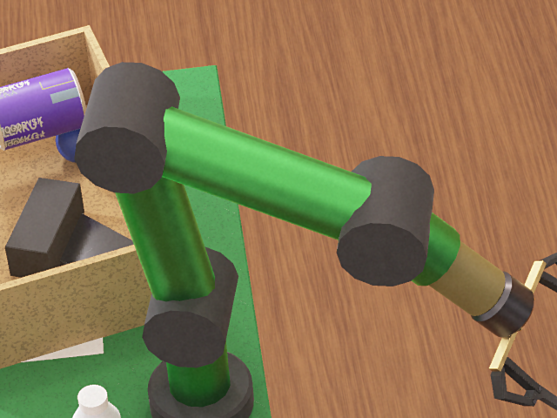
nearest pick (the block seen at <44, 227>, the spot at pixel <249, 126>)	block seen at <44, 227>
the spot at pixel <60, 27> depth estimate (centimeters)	426
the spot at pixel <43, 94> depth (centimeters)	251
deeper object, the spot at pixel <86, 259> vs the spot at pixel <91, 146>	spot at pixel <86, 259>
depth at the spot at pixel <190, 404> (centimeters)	227
